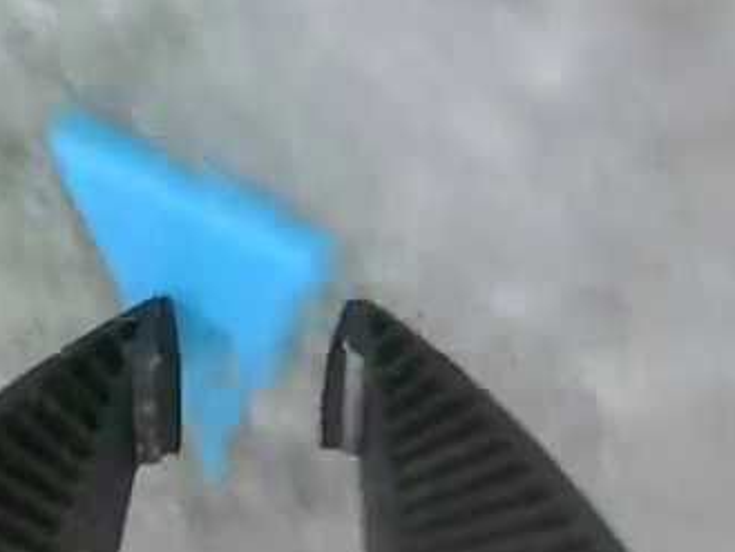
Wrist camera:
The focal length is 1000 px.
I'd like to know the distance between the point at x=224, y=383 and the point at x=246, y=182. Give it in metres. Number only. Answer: 0.030
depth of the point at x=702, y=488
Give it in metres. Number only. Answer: 0.153
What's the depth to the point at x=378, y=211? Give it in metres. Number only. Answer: 0.126
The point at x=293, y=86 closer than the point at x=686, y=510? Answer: Yes.
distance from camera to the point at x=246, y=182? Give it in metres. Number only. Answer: 0.122
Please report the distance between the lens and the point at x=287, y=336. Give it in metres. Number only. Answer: 0.134
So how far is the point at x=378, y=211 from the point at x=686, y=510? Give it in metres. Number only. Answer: 0.067
